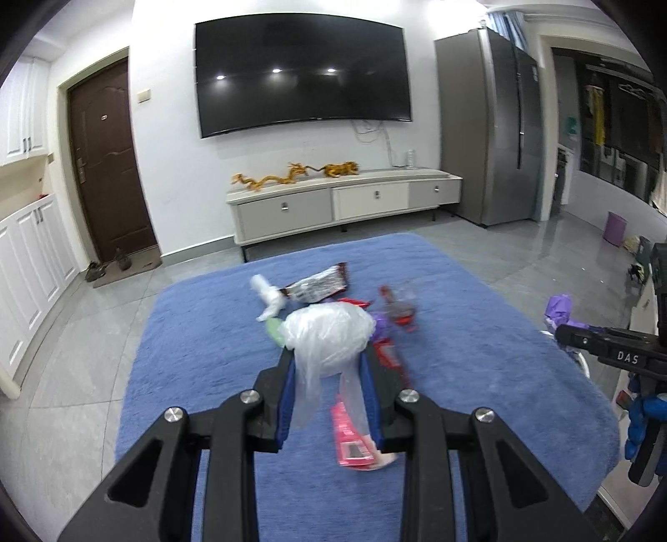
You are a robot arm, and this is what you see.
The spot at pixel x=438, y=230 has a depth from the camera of 1.8 meters.
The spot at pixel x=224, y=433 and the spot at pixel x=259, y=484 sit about 0.2 meters from each other.
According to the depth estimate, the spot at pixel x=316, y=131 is 1.6 meters from the camera.
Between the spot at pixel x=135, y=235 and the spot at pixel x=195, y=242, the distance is 0.9 meters.
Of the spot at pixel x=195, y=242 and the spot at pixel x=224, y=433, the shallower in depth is the spot at pixel x=224, y=433.
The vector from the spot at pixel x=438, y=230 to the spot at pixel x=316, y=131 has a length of 1.2 meters.
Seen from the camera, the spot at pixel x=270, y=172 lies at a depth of 1.6 meters.
